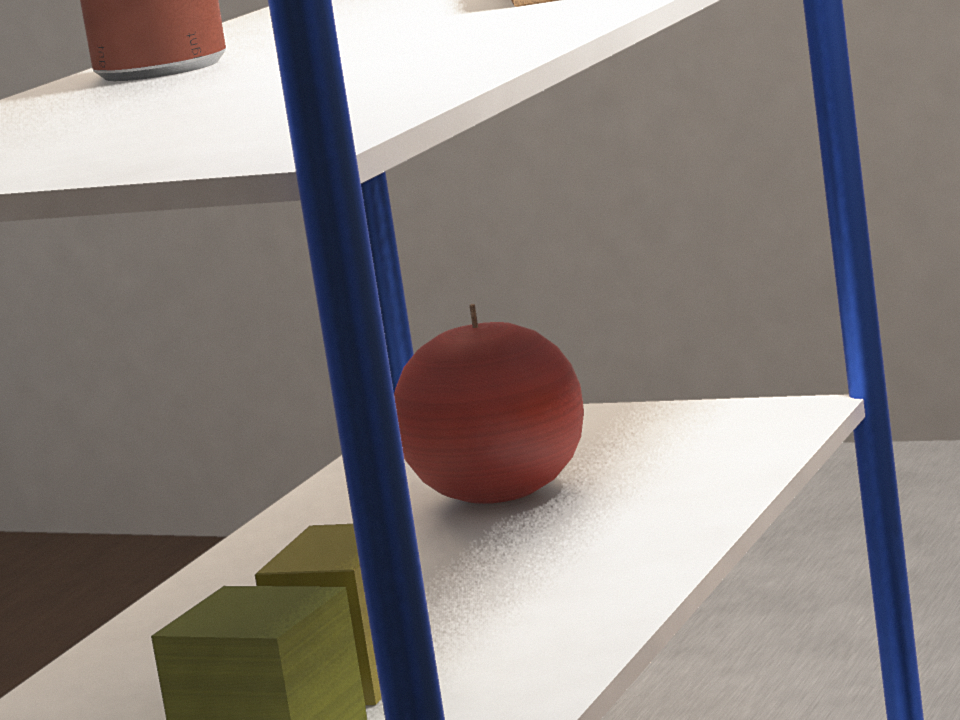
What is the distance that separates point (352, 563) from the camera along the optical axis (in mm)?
964

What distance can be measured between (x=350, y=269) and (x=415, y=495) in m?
0.461

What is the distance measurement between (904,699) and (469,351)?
0.302m

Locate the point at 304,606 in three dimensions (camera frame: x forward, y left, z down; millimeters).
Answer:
(930, 60, 84)

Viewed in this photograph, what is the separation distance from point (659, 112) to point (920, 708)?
3081 millimetres

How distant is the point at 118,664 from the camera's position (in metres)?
1.054

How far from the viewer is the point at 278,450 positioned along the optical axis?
487.9 cm

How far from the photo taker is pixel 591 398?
4.542m

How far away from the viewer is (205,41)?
105.0cm

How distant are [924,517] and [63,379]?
3431 millimetres

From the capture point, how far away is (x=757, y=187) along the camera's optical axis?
4.292m

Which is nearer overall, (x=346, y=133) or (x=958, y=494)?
(x=346, y=133)

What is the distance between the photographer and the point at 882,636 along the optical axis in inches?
51.17

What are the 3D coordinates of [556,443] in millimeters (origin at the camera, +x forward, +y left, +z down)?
(1165, -33, 36)

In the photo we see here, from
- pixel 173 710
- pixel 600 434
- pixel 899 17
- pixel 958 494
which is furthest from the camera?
pixel 899 17

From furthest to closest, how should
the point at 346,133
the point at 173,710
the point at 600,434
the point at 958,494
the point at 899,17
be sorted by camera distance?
1. the point at 899,17
2. the point at 958,494
3. the point at 600,434
4. the point at 173,710
5. the point at 346,133

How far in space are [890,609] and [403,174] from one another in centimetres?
334.6

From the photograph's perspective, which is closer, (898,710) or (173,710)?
(173,710)

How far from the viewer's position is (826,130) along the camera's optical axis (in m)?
1.241

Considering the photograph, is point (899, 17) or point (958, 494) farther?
point (899, 17)

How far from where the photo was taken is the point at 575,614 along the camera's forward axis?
3.389ft

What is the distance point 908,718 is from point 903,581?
0.069m

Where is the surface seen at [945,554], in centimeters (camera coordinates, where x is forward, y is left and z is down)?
(173.2, -29.7, 12.4)
